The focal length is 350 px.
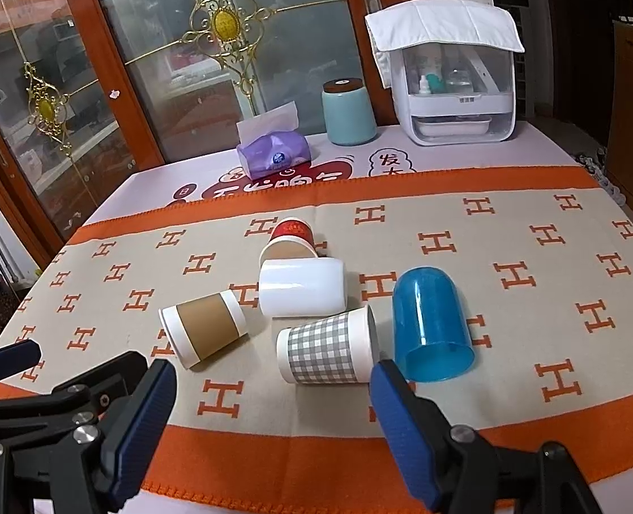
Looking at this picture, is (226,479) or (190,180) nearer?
(226,479)

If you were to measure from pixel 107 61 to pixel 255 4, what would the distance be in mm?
418

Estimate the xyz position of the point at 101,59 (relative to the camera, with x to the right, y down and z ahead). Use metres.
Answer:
(-0.549, -0.542, 0.682)

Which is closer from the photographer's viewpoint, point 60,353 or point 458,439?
point 458,439

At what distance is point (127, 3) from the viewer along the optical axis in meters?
0.61

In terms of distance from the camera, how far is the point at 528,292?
13.76 inches

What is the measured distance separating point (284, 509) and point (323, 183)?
515mm

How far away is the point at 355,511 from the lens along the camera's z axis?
0.721ft

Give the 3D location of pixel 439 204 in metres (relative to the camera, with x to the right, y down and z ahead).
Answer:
(0.190, -0.081, 0.506)

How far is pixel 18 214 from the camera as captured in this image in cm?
101.9

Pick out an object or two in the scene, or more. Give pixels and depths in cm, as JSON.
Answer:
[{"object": "red paper cup", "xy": [290, 239], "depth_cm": 39.1}, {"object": "blue plastic cup", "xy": [430, 324], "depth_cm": 28.0}, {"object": "brown-sleeved paper cup", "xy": [205, 327], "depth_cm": 33.7}, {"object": "white cup", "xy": [303, 287], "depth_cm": 35.9}, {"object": "grey checked cup", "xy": [325, 346], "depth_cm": 28.3}]

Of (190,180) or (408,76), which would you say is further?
(190,180)

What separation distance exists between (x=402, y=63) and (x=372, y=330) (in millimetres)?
509

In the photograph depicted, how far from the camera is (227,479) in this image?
0.834 feet

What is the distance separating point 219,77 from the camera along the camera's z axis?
0.77 metres

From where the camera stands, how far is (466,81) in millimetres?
574

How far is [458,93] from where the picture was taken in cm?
57.7

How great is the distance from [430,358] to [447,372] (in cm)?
2.6
